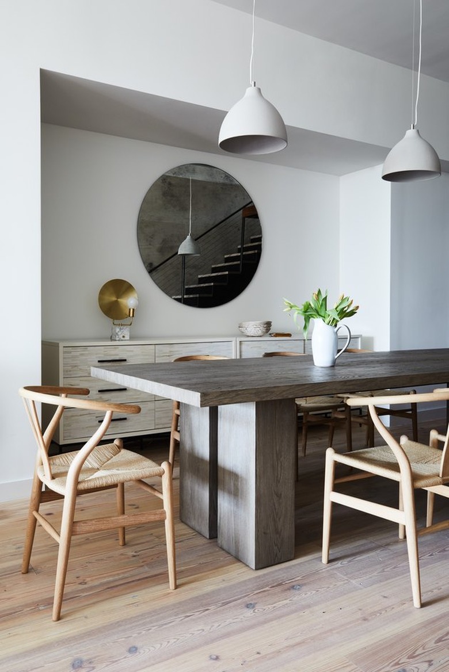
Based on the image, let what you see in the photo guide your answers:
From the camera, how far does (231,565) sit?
2166 mm

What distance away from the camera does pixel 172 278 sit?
4590mm

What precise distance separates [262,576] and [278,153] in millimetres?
3712

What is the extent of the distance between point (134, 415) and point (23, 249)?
1.40 m

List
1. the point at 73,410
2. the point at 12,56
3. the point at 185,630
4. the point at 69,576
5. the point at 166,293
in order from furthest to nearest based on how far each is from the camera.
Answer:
the point at 166,293 → the point at 73,410 → the point at 12,56 → the point at 69,576 → the point at 185,630

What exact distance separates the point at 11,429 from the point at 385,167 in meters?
2.49

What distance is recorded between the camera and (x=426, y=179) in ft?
10.2

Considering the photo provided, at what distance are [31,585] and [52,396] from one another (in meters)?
0.76

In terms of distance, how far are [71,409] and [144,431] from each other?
55cm

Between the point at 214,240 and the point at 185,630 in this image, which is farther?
the point at 214,240

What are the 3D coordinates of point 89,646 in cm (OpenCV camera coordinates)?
(-40, 92, 163)

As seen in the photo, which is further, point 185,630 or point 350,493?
point 350,493

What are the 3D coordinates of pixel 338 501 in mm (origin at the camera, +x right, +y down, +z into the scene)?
(439, 635, 2117)

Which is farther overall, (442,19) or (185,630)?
(442,19)

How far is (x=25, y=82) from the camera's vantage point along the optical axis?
9.80 feet

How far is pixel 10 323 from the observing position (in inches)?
117

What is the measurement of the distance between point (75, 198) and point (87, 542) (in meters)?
2.67

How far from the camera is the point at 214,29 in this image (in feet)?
11.9

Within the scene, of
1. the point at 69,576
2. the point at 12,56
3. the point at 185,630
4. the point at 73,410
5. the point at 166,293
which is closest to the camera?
the point at 185,630

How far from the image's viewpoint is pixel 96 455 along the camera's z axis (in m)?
2.19

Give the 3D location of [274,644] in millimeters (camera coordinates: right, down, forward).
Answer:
(149, 925, 1652)

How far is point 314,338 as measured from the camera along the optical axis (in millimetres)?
2703

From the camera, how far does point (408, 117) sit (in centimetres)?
467
